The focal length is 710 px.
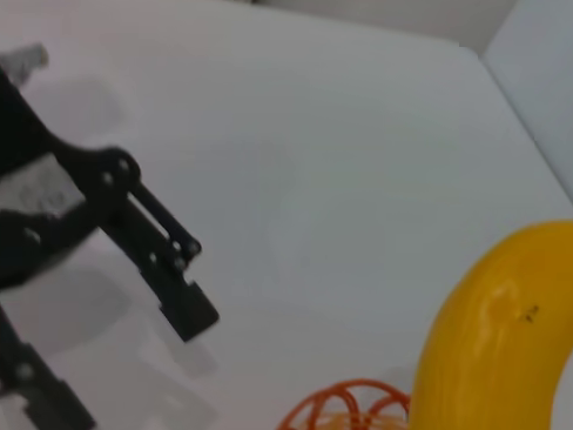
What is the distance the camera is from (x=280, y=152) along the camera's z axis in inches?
17.95

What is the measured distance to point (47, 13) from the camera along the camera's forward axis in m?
0.479

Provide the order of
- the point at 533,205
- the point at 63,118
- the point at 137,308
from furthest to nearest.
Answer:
1. the point at 533,205
2. the point at 63,118
3. the point at 137,308

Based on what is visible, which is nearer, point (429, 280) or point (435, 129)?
point (429, 280)

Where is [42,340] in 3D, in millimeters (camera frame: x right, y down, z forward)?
(-106, 54, 318)

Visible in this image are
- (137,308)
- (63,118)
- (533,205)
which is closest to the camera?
(137,308)

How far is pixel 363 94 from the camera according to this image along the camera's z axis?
1.748 feet

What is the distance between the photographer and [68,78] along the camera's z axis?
1.449 feet

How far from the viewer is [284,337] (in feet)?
1.173

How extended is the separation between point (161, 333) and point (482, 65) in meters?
0.414

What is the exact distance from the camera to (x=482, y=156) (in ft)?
1.726

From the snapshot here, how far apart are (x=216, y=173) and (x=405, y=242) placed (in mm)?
122

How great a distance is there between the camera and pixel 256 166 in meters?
0.440

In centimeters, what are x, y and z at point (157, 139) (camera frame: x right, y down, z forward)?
(-7.7, -4.5, 42.9)

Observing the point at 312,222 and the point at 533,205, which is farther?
the point at 533,205

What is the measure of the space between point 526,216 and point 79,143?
0.299 metres

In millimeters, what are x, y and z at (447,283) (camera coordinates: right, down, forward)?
(96, 41, 421)

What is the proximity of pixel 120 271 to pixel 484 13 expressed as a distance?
53.8cm

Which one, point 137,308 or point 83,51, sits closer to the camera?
point 137,308

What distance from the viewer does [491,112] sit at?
57.4 cm

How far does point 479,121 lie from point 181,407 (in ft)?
1.155

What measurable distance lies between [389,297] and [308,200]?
0.260 feet

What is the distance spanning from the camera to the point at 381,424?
318 millimetres
